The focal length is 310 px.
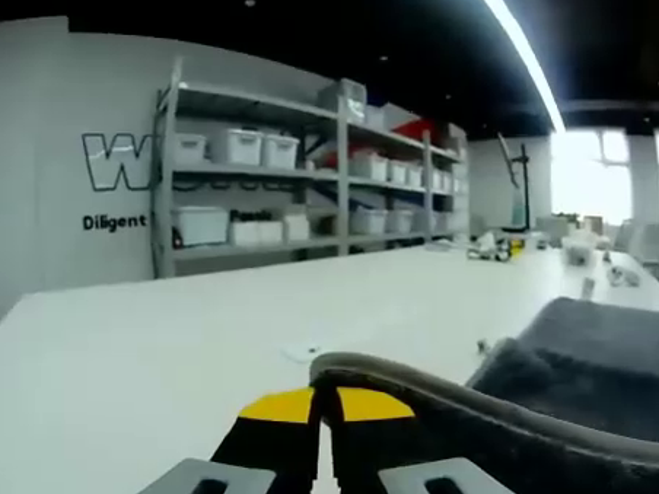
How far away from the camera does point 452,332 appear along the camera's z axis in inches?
16.34

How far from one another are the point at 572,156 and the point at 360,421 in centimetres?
638.9

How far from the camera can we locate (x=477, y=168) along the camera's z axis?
5499 millimetres

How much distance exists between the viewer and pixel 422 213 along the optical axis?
12.586 feet

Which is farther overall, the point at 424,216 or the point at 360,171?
the point at 424,216

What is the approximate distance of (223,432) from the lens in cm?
20.5

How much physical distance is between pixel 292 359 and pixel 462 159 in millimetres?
5078

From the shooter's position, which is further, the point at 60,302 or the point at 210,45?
the point at 210,45

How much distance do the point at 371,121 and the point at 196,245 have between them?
212.3cm

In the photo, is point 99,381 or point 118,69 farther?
point 118,69

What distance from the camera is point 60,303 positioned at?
1.557ft

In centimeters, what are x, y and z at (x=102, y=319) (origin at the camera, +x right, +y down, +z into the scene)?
(-39.5, 12.6, 42.3)

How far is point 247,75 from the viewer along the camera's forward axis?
2636mm

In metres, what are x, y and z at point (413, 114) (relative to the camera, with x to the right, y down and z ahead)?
(1.390, -2.191, 4.657)

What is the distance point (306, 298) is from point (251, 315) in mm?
144

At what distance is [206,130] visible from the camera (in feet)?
7.830

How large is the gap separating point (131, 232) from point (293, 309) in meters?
2.124

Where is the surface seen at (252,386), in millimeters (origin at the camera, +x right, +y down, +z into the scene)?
(-76, 140, 280)

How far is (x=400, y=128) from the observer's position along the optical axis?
440.8cm

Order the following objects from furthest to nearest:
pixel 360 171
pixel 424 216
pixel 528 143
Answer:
pixel 528 143
pixel 424 216
pixel 360 171

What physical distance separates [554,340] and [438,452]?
40.2 cm

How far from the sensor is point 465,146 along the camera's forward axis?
5.203 meters

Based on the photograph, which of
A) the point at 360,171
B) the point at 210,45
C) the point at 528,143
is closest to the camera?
the point at 210,45
